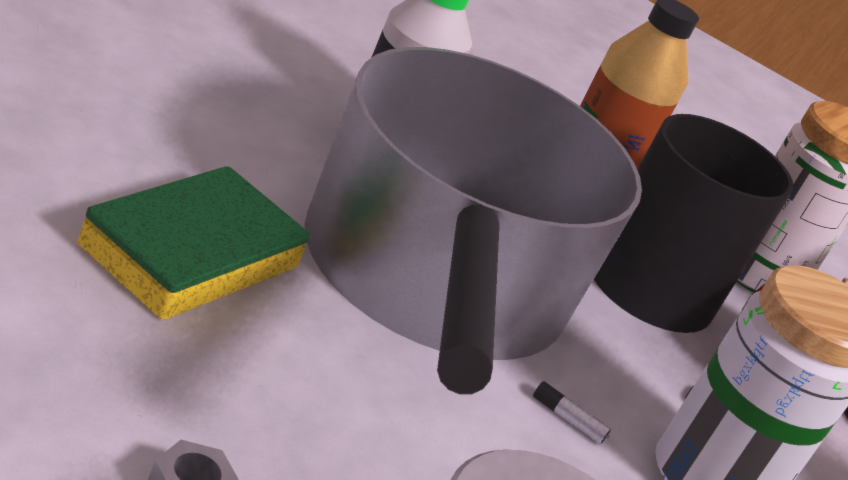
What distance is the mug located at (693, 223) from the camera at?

82.9 cm or so.

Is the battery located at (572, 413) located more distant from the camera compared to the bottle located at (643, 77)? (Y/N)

N.

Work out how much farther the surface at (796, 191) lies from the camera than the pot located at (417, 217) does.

My estimate is 17.7 cm.

